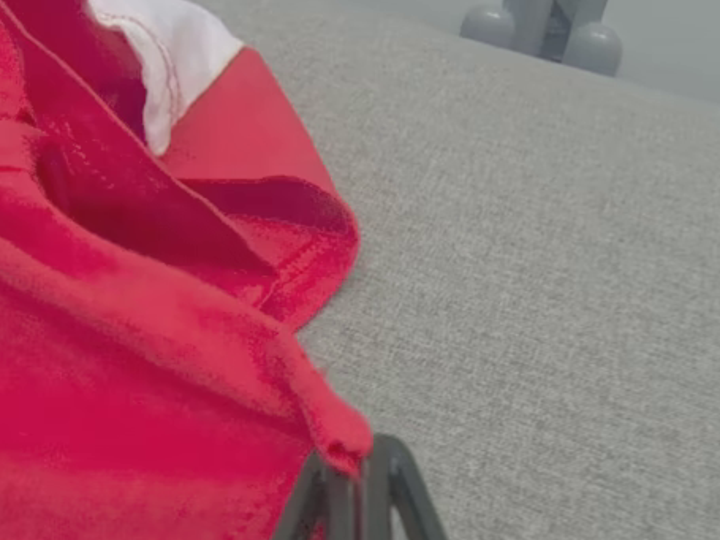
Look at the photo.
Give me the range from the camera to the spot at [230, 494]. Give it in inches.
It's 5.7 in away.

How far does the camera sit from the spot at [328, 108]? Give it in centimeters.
Somewhere near 26.5 cm.

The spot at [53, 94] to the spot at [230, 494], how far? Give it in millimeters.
roughly 109 mm

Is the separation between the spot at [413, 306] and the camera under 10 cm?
no

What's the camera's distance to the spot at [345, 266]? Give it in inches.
7.9 in, roughly.

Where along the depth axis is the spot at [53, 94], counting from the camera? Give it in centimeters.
19.4 cm or so.

